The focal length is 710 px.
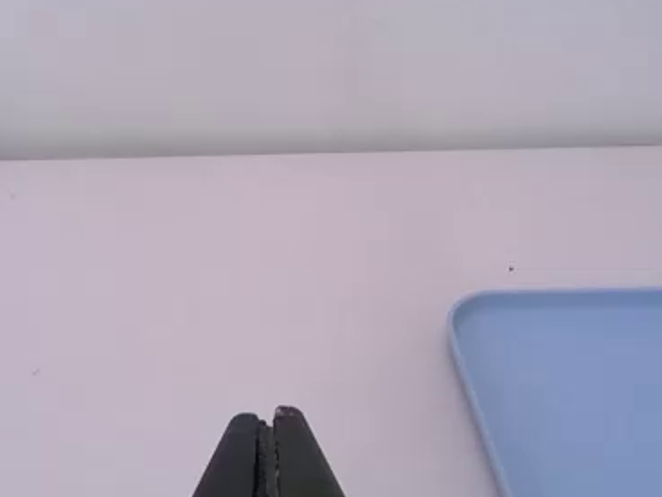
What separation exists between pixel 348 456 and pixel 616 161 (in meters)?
0.37

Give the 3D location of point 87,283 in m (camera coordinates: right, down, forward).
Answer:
(-0.152, 0.022, 0.430)

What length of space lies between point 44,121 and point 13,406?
293mm

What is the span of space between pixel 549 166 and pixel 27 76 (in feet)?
1.39

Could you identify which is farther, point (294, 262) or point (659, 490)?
point (294, 262)

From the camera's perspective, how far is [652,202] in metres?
0.53

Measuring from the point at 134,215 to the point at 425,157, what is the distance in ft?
0.78

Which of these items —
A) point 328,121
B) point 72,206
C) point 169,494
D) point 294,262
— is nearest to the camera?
point 169,494

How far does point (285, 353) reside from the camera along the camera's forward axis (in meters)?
0.39

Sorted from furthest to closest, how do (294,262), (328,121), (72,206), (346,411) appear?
(328,121) → (72,206) → (294,262) → (346,411)

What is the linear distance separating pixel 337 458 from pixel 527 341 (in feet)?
0.43

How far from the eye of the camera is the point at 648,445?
1.146 feet

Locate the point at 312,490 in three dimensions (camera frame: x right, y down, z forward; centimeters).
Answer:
(-0.2, 2.4, 7.2)

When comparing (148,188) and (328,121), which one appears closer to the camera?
(148,188)

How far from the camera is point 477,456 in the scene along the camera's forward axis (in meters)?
0.34

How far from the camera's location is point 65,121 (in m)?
0.56

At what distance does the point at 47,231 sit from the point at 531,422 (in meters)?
0.33

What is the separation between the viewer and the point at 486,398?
36.7cm

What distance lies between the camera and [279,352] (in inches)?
15.39

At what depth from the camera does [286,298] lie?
1.404ft

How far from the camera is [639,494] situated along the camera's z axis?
1.073 feet

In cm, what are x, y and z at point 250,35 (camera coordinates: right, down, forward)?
(-6.3, -16.8, 54.1)

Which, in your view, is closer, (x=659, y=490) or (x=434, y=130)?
(x=659, y=490)
